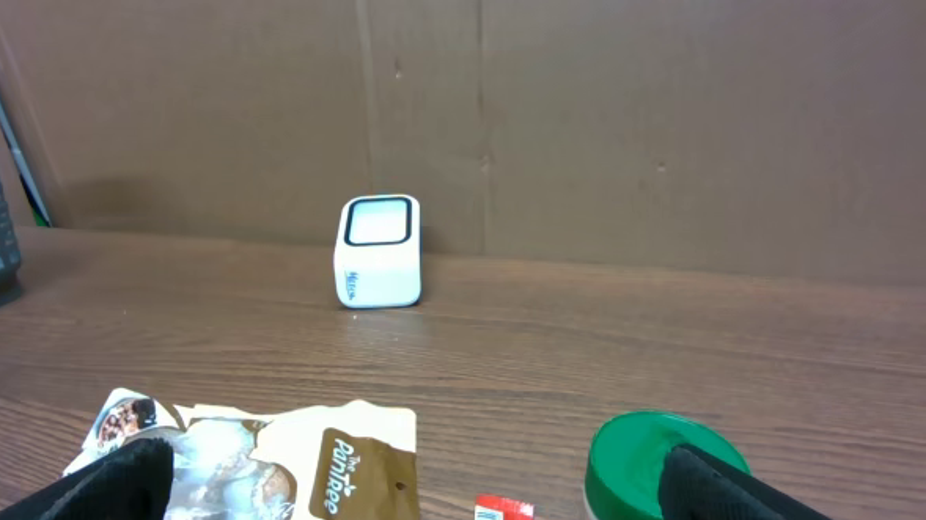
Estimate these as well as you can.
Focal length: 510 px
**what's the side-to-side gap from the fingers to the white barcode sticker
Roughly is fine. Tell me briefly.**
Estimate: 4 cm right.

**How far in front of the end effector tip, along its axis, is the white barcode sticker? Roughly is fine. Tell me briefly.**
Around 14 cm forward.

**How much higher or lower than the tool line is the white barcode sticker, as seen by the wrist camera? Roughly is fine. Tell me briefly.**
Go 17 cm down.

